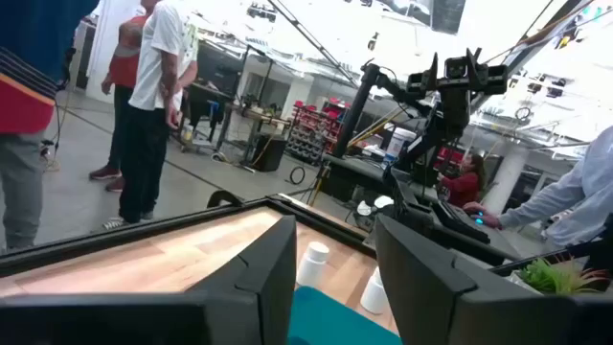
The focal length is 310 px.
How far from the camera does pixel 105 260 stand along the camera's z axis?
0.434 meters

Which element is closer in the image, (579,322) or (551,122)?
(579,322)

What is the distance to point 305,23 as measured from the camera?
4.971 meters

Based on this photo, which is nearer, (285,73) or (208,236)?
(208,236)

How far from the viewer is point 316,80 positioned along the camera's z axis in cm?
531.9

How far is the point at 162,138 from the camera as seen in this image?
2.049 m

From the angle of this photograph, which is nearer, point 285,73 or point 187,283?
point 187,283

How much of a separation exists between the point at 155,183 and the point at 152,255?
73.95 inches

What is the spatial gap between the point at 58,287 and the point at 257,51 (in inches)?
214.99

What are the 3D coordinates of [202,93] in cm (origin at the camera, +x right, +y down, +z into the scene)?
(-157.6, -121.0, 456.5)

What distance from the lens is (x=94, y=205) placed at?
2.274 m

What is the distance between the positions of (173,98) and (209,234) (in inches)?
61.98

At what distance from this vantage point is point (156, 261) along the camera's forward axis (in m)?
0.472

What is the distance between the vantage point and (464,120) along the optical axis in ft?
2.211

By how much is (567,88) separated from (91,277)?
5.649 m

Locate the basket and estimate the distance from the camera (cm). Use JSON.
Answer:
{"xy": [334, 321], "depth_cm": 44.3}

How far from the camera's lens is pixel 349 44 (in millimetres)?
4921

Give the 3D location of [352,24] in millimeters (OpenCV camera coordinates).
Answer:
(686, -2369, 4845)
